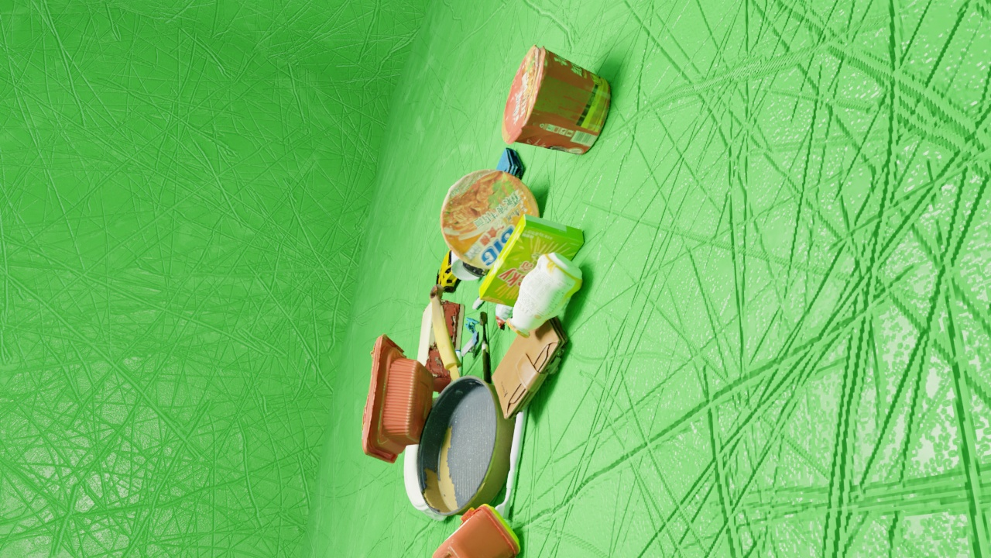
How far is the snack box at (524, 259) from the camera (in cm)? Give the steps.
Edge pixels: (557, 222), (506, 305)
Physical size ≈ 13.0 cm
Apparent size = √((557 - 506)² + (305 - 222)²) = 97 px
Focal length ≈ 710 px
Depth = focal length × physical size / apparent size = 710 × 13.0 / 97 = 95.2 cm
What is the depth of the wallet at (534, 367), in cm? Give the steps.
Edge pixels: (561, 325), (499, 402)
Physical size ≈ 12.9 cm
Apparent size = √((561 - 499)² + (402 - 325)²) = 99 px
Depth = focal length × physical size / apparent size = 710 × 12.9 / 99 = 92.5 cm
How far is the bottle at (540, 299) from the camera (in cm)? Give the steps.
Edge pixels: (568, 259), (516, 332)
Physical size ≈ 11.2 cm
Apparent size = √((568 - 516)² + (332 - 259)²) = 90 px
Depth = focal length × physical size / apparent size = 710 × 11.2 / 90 = 88.4 cm
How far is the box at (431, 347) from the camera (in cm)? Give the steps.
Edge pixels: (447, 300), (435, 392)
Physical size ≈ 17.5 cm
Apparent size = √((447 - 435)² + (392 - 300)²) = 93 px
Depth = focal length × physical size / apparent size = 710 × 17.5 / 93 = 133.6 cm
